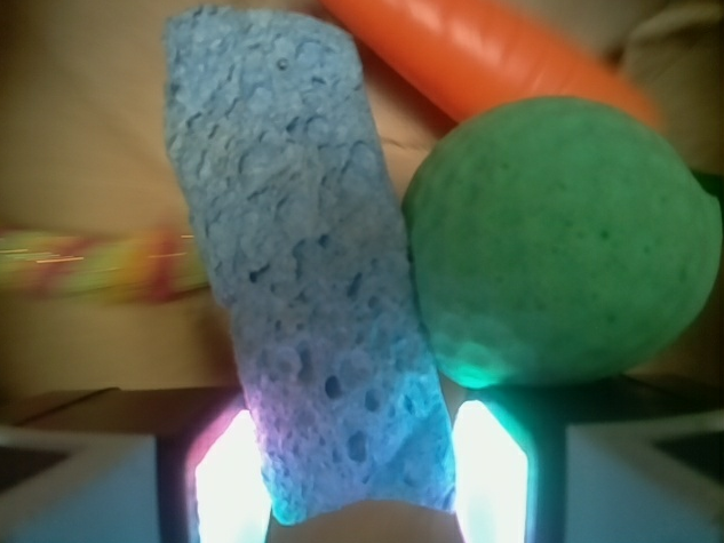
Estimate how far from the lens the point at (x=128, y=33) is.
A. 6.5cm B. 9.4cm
B.
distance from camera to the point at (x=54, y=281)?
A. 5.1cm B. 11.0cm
B.
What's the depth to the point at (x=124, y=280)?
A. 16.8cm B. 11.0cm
B.
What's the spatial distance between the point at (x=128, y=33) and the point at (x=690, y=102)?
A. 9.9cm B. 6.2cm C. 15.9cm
C.
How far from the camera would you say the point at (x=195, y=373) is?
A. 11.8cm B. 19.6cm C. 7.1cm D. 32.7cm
A.
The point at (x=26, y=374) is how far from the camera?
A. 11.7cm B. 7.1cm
A.
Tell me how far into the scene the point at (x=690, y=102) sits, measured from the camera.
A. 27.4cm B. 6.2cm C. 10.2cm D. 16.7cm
C.
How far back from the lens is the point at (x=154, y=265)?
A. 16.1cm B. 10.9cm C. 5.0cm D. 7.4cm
B.
